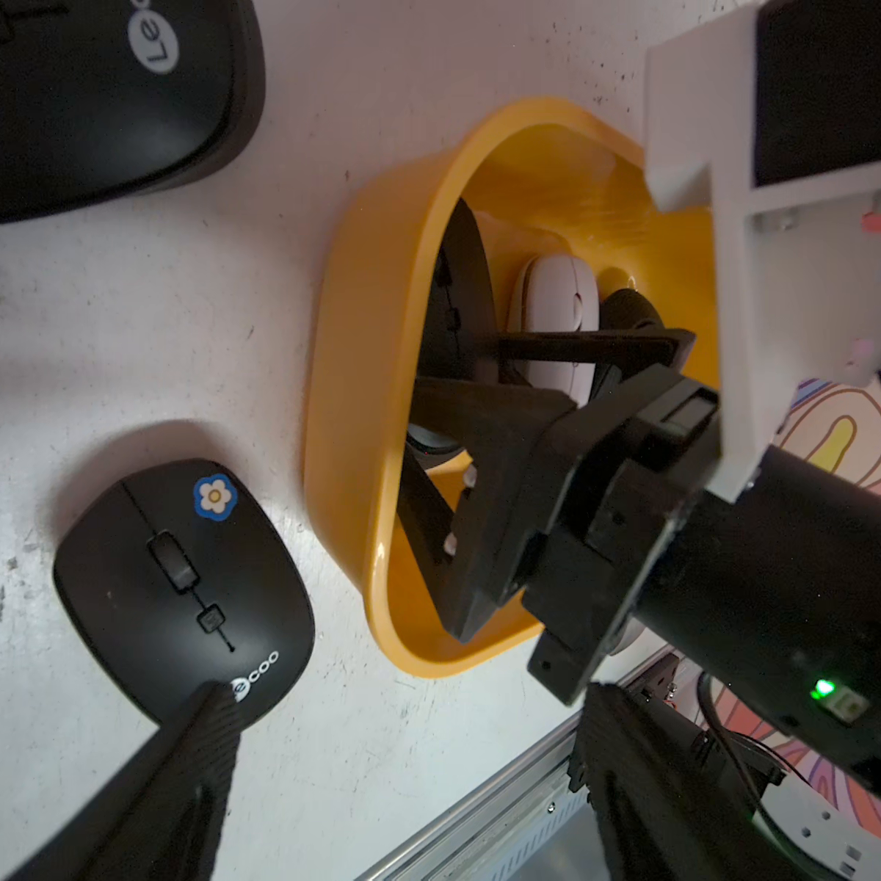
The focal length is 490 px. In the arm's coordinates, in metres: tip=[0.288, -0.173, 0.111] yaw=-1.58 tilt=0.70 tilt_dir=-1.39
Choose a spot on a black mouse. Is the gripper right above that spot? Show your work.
Black mouse: pixel (176, 576)
Spot straight below the gripper: (247, 541)
Error right in the picture ≈ -0.022 m
Error up in the picture ≈ -0.002 m
Picture right, in the arm's axes = (cos(yaw), sin(yaw)) = (cos(-1.58), sin(-1.58)) = (-0.009, -1.000)
Picture up, in the arm's axes = (-sin(yaw), cos(yaw)) = (1.000, -0.009)
Move = error right × picture right + error up × picture up = -0.022 × (-0.009, -1.000) + (-0.002) × (1.000, -0.009) = (-0.002, 0.022) m
New position = tip + move = (0.288, -0.173) + (-0.002, 0.022) = (0.286, -0.151) m
Distance to move = √((-0.002)² + 0.022²) = 0.022 m
Lined up (within 0.02 m)? 0.022 ≥ 0.02, so no
